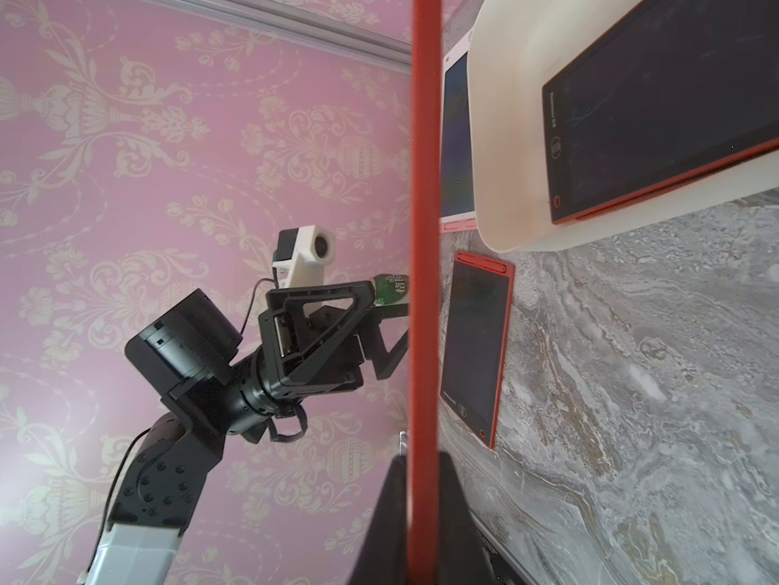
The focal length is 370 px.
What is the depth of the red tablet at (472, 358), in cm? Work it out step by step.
Actual span ≈ 22.3 cm
Opposite edges: (465, 423), (485, 256)
Apparent span = √((485 − 465)² + (423 − 256)²) = 168 px
Distance = focal length × actual span ÷ apparent span = 370 × 22.3 ÷ 168 = 49.1 cm
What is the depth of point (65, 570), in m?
0.573
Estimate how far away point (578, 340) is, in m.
0.351
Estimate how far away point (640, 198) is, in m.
0.293
